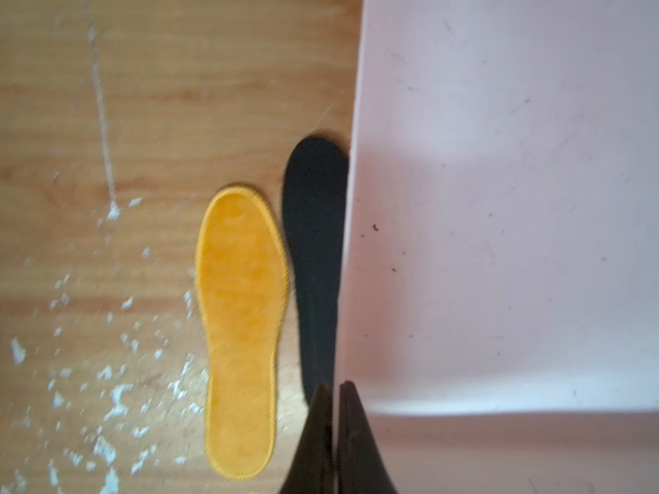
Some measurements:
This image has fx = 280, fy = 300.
### How much greater is the camera distance to the black insole at (316, 256) than to the spot at (509, 84)? Report lengths in millimetres. Reply in plain English.
The offset in depth of the black insole at (316, 256) relative to the spot at (509, 84) is 146 millimeters.

### Depth reading at the spot at (37, 305)? Report lengths in millimetres. Reply in plain English.
The spot at (37, 305) sits 245 millimeters from the camera.

### Check whether the distance from the camera to the spot at (174, 469) exceeds 100 millimeters. Return a boolean.
True

### Which is farther from the spot the photo was taken from, the spot at (471, 71) or the spot at (330, 446)? Reply in plain English.
Seen from the camera, of the spot at (471, 71) and the spot at (330, 446) the further one is the spot at (471, 71).

